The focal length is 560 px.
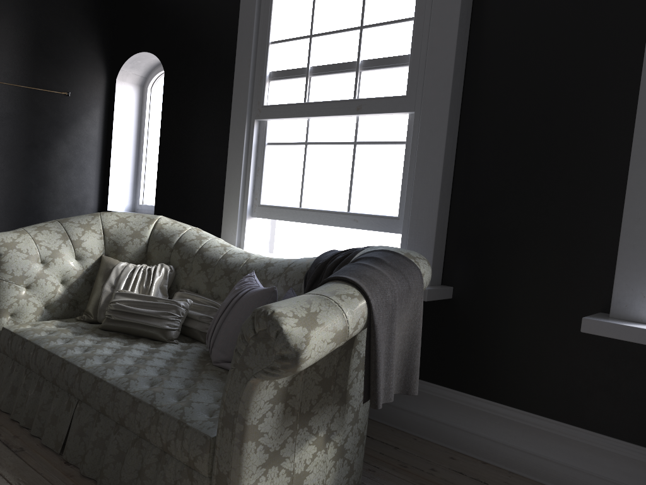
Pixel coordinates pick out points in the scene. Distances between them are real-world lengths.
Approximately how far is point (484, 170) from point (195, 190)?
257 cm

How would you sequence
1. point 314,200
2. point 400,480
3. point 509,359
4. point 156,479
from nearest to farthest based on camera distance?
point 156,479
point 400,480
point 509,359
point 314,200

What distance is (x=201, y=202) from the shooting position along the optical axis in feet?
15.4

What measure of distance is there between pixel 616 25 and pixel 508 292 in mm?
1403

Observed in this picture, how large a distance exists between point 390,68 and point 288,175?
1.06 meters

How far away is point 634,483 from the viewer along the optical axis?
8.53 ft

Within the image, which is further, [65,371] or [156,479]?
[65,371]

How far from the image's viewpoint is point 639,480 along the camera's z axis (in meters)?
2.59

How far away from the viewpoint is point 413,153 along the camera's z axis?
3.27m

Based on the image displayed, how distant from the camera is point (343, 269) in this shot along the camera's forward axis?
2.17 metres

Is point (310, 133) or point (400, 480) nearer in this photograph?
point (400, 480)

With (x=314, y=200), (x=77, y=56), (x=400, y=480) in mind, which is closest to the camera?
(x=400, y=480)

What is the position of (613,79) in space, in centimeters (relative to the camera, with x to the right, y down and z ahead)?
(140, -84, 269)

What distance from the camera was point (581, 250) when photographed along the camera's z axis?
2778 millimetres

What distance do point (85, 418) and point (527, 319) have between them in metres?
2.24

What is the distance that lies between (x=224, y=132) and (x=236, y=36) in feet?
2.49

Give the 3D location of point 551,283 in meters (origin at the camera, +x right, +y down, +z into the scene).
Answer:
(1.17, 0.15, 2.87)

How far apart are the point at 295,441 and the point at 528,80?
2.18 meters

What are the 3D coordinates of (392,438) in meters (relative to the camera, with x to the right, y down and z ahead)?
(0.41, 1.07, 3.25)

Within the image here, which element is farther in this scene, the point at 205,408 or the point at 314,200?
the point at 314,200

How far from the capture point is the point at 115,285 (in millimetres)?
3528

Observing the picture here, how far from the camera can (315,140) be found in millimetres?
3862

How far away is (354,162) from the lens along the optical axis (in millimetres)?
3636
